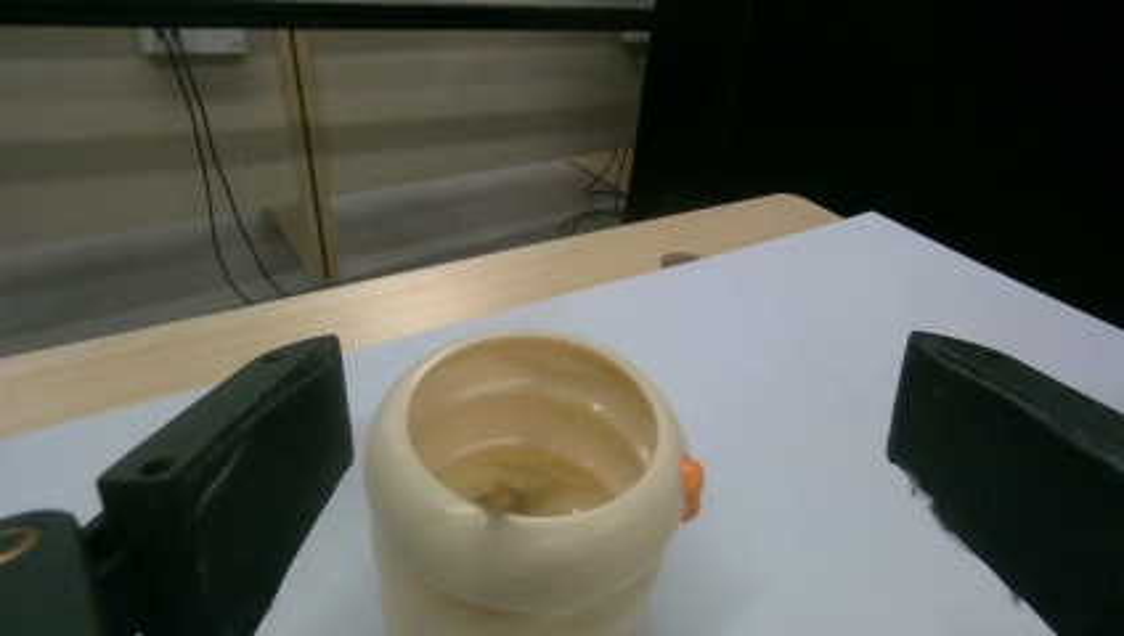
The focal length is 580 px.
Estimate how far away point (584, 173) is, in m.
2.071
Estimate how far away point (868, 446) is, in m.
0.324
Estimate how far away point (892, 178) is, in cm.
112.5
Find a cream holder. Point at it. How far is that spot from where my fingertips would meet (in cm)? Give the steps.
Where the fingertips would meet: pixel (614, 351), depth ≈ 11.2 cm
Cream holder: pixel (531, 478), depth ≈ 23.5 cm
Forward = object depth - fingertip depth = 23.5 - 11.2 = 12.3 cm
Right of the fingertips ≈ -2.2 cm
Down from the fingertips ≈ 5.9 cm
Straight-line distance = sqrt(forward^2 + right^2 + down^2) = sqrt(12.3^2 + (-2.2)^2 + 5.9^2) = 13.8 cm
